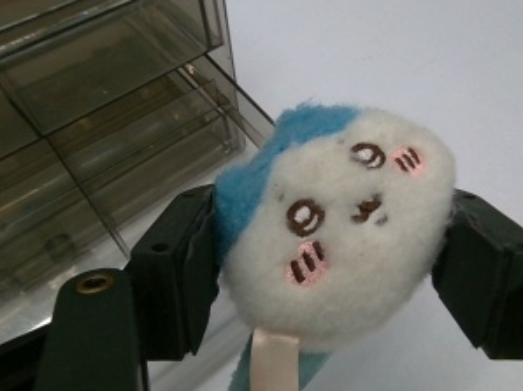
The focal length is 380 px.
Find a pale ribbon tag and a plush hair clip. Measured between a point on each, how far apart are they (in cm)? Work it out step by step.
Pale ribbon tag: at (276, 346), depth ~ 7.3 cm
Plush hair clip: at (334, 204), depth ~ 7.3 cm
Difference across the image ~ 2.9 cm
Depth difference = 7.3 - 7.3 = 0.0 cm
Straight-line distance = sqrt(difference across the image**2 + depth difference**2) = sqrt(2.9**2 + 0.0**2) = 2.9 cm
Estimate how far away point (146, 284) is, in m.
0.069
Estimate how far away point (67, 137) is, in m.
0.150
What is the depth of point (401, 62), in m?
0.260
